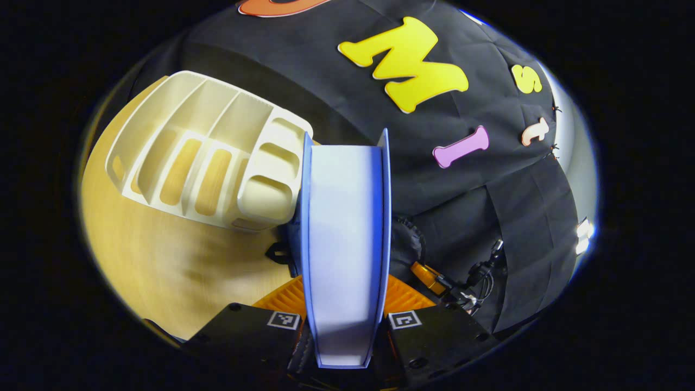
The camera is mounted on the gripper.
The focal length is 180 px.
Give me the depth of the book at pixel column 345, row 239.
8.4 centimeters.
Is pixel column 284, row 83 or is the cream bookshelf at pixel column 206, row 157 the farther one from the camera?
Pixel column 284, row 83.
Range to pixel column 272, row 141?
27.8 centimeters.
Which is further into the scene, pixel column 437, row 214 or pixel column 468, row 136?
Pixel column 437, row 214.
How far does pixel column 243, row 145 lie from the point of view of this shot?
33.8 centimeters.
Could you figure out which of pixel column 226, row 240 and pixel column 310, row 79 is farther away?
Pixel column 310, row 79.
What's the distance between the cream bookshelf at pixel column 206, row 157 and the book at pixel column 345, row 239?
40.5 centimeters.
